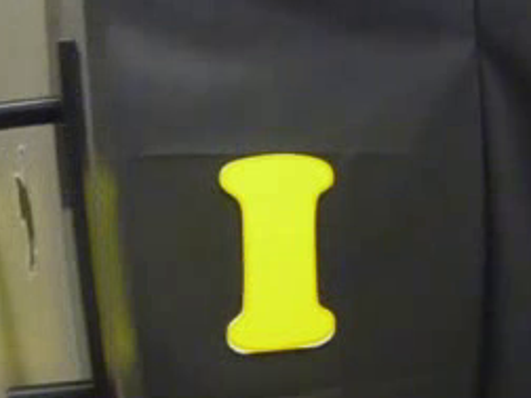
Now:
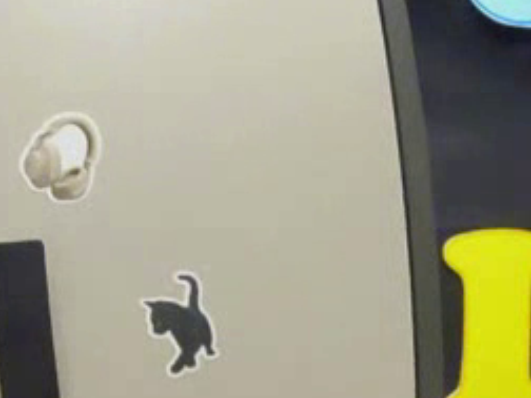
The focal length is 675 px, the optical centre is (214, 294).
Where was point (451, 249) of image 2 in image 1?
[227, 175]
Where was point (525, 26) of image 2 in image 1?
out of view
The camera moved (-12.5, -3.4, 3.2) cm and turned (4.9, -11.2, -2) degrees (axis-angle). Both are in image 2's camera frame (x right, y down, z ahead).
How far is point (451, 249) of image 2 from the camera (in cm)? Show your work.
Same point in image 1: (227, 175)
Lens distortion: too large to triangulate
Depth ≈ 92.4 cm
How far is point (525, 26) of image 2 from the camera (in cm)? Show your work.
Same point in image 1: out of view, so can't triangulate
Depth ≈ 88.3 cm
